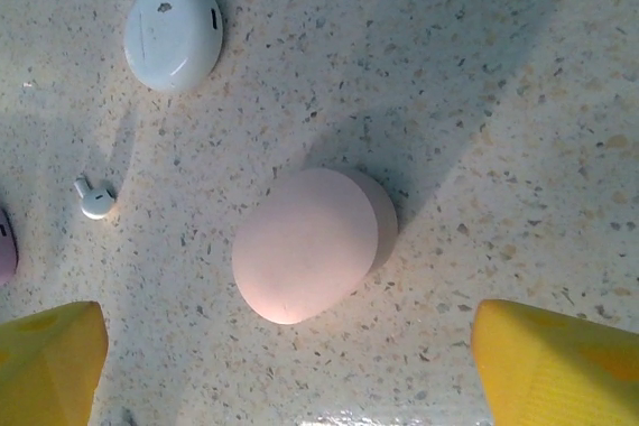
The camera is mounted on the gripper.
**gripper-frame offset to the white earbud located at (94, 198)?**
left: 9.9 centimeters, down: 4.5 centimeters, forward: 12.5 centimeters

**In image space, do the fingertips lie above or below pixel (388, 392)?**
above

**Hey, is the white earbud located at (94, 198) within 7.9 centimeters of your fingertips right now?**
no

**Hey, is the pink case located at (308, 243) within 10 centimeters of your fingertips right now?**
yes

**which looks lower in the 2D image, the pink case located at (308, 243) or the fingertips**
the fingertips

